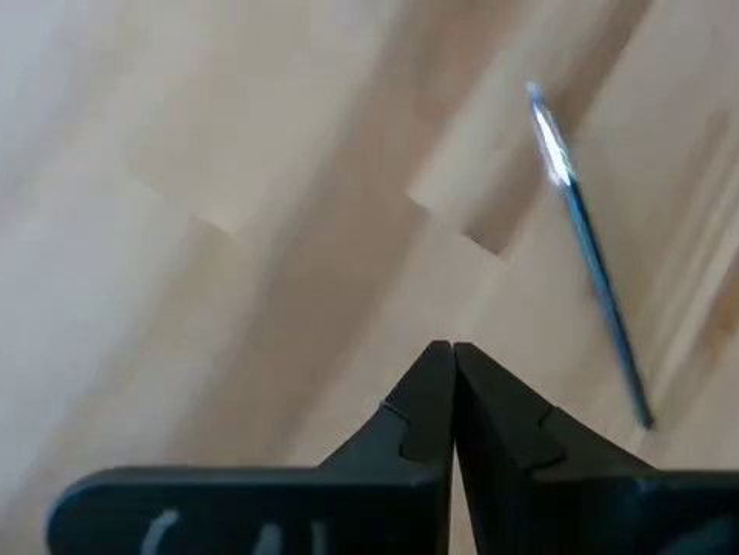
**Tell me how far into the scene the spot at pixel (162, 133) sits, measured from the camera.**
Looks like 18.0 cm.

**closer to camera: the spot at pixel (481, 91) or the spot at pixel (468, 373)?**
That's the spot at pixel (468, 373).

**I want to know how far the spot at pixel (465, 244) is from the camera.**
That's 18.7 cm.

